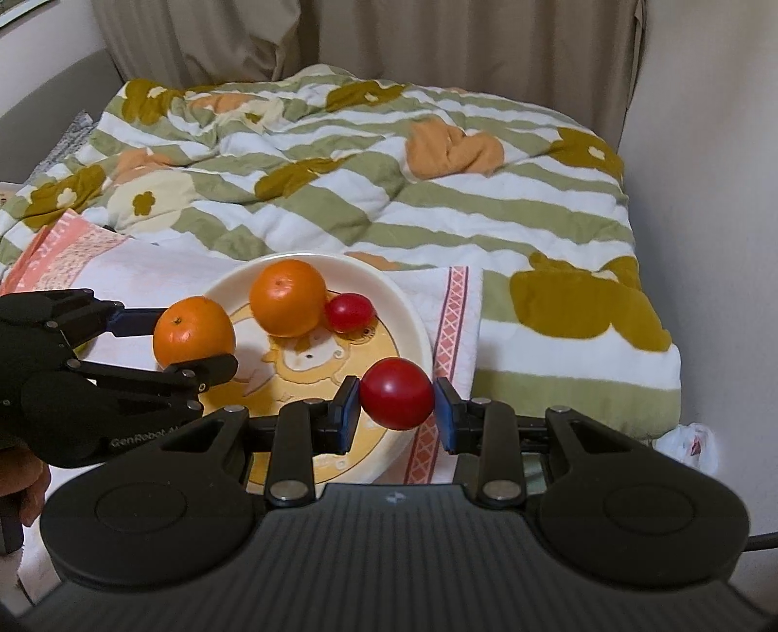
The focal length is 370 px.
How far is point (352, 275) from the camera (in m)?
0.29
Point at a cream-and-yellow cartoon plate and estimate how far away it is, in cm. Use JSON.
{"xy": [276, 372], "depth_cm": 26.0}
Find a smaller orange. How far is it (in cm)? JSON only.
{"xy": [195, 327], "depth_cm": 19.5}
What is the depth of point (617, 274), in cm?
45.9
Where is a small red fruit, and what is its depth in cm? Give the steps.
Position in the image: (395, 391)
Edge pixels: (370, 367), (423, 421)
Size in pixels = sqrt((423 - 370)^2 + (421 - 367)^2) = 76 px
Physical size ≈ 2.9 cm
Depth = focal length * physical size / size in pixels = 370 * 2.9 / 76 = 14.1 cm
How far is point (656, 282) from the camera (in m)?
0.72
